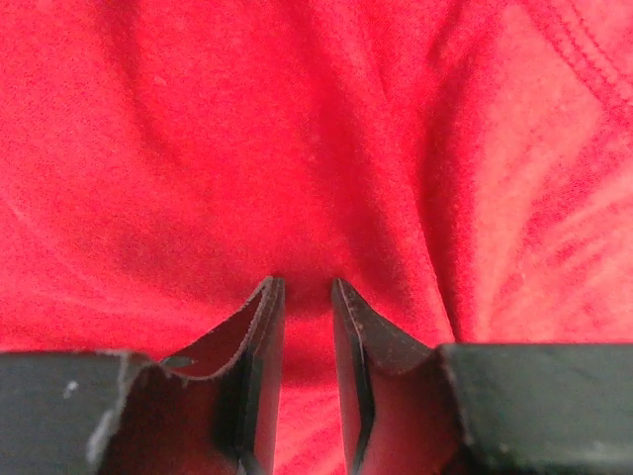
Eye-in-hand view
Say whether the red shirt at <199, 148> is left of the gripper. yes
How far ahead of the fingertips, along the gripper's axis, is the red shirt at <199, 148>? The red shirt at <199, 148> is 19 mm ahead.
